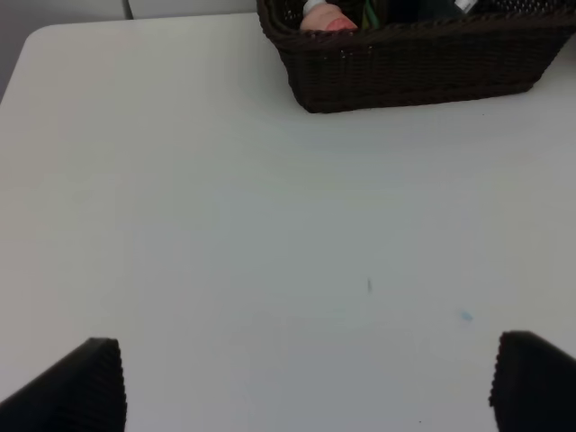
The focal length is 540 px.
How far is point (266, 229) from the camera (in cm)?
43.8
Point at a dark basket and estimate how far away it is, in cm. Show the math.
Pixel: (406, 72)
Endpoints: (280, 56), (554, 56)
Span in the image = 554 − 280 = 274 px
Actual span ≈ 23.7 cm
Distance from the camera = focal length × actual span / span in the image = 540 × 23.7 / 274 = 46.7 cm
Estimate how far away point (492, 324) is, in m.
0.39
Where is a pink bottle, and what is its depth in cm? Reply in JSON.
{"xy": [324, 15], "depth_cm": 49.1}
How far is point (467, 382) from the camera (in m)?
0.36
